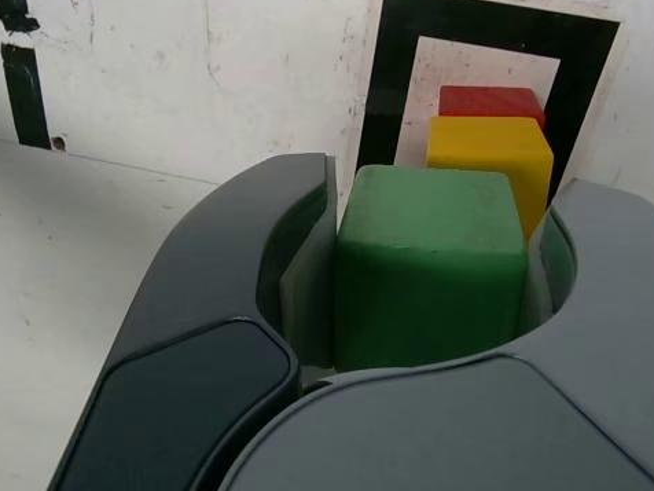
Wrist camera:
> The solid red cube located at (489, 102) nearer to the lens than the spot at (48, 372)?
yes
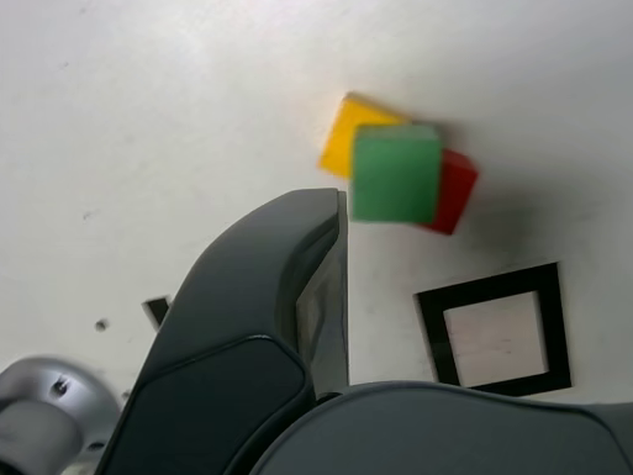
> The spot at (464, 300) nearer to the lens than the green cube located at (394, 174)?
no
